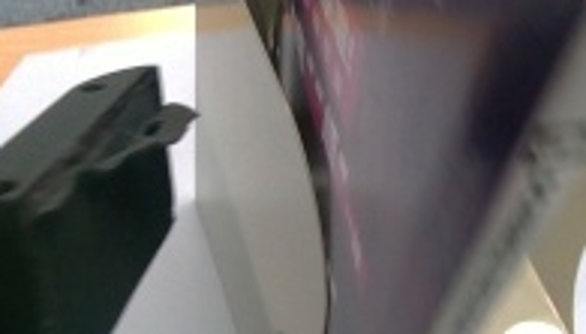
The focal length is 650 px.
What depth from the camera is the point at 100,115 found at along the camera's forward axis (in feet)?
0.290

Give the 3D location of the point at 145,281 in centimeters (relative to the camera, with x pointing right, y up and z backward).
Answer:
(-6.5, -5.1, -31.5)

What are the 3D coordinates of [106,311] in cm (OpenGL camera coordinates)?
(-2.3, -1.8, -8.8)

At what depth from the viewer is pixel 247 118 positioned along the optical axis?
7.60 inches

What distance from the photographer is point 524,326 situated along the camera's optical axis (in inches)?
12.24

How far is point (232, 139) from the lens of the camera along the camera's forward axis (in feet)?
0.726

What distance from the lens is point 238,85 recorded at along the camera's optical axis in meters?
0.199

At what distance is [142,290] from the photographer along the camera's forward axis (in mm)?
312

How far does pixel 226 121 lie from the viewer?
0.737 feet

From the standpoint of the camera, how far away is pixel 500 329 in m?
0.309

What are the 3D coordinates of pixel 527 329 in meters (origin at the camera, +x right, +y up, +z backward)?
(0.114, -0.079, -0.310)

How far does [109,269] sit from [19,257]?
15 mm

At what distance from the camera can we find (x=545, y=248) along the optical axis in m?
0.318
